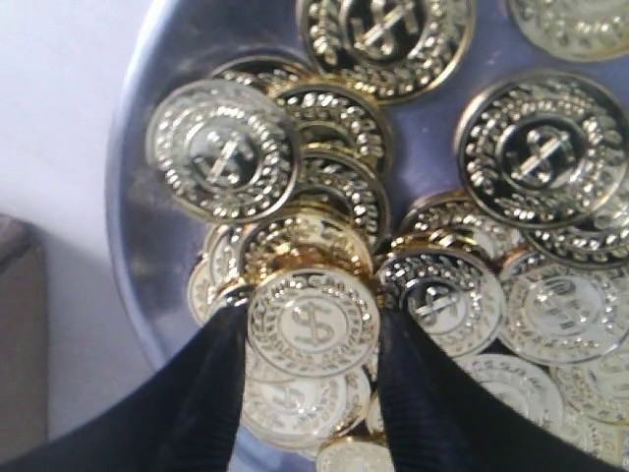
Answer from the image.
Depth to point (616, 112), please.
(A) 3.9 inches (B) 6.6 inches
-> A
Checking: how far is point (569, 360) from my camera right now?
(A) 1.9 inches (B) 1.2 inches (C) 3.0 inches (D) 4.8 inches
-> D
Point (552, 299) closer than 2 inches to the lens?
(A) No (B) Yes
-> A
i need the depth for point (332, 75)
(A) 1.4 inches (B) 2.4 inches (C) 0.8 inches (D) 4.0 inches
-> D
